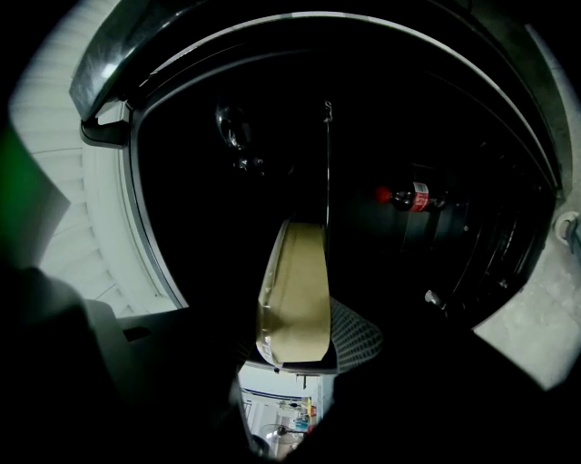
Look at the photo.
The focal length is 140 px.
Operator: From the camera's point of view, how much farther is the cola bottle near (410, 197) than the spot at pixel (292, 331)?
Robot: about 4.6 in
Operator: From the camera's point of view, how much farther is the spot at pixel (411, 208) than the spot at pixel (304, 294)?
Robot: about 4.2 in
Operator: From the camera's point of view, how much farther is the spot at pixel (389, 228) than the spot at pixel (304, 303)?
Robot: about 10.0 in
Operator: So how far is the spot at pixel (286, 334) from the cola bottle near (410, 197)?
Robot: about 10.7 in
